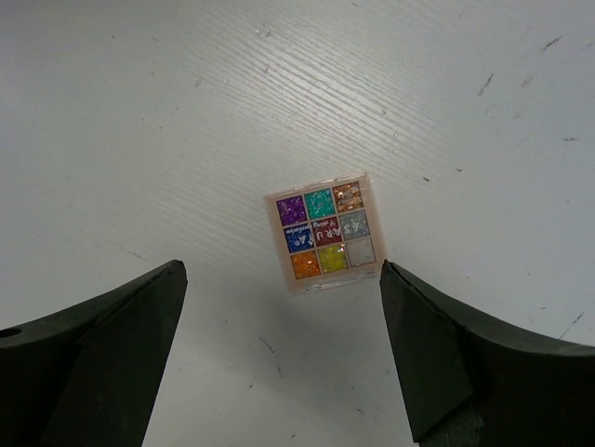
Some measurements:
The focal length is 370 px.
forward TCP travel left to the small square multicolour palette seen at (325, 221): 3.1 in.
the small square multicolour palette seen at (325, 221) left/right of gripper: Right.
